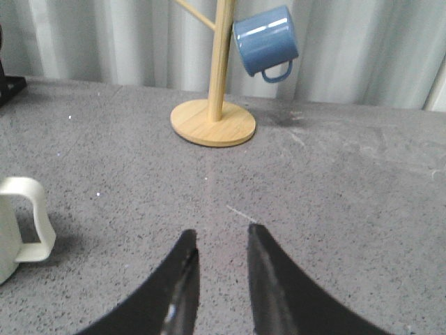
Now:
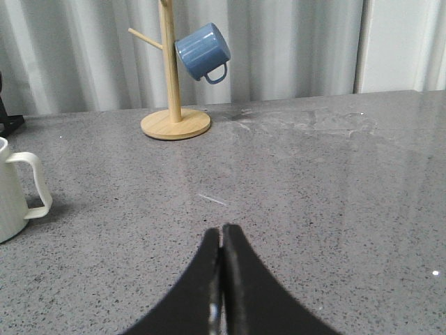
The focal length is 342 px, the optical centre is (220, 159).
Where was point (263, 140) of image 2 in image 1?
[323, 166]
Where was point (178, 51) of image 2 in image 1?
[236, 36]
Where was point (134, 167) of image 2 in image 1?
[163, 183]
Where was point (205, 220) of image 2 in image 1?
hidden
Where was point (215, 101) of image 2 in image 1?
[256, 92]
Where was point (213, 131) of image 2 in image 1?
[259, 140]
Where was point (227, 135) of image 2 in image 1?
[277, 150]
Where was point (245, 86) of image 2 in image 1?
[295, 79]
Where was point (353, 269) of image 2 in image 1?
out of view
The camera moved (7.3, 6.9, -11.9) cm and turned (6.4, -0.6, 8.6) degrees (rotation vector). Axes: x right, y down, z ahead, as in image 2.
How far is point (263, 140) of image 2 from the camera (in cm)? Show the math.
In image 1: (323, 166)
Lens distortion: small
With the camera's turn undone = (323, 166) rotated by (-6.4, 0.6, -8.6) degrees = (330, 188)
Shift in x = 330 − 263 = 67 px
Pixels from centre = 330 − 220 = 110 px
Depth = (focal length × move right − pixels from centre × move ahead) / shift = (342 × 7.3 − 110 × (-11.9)) / 67 = (2496.6 − (-1309)) / 67 = 3805.6 / 67 = 56.8 cm
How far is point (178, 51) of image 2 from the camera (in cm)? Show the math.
In image 1: (236, 36)
Lens distortion: small
With the camera's turn undone = (236, 36) rotated by (-6.4, 0.6, -8.6) degrees = (224, 76)
Shift in x = 224 − 178 = 46 px
Pixels from centre = 224 − 220 = 4 px
Depth = (focal length × move right − pixels from centre × move ahead) / shift = (342 × 7.3 − 4 × (-11.9)) / 46 = (2496.6 − (-47.6)) / 46 = 2544.2 / 46 = 55.3 cm
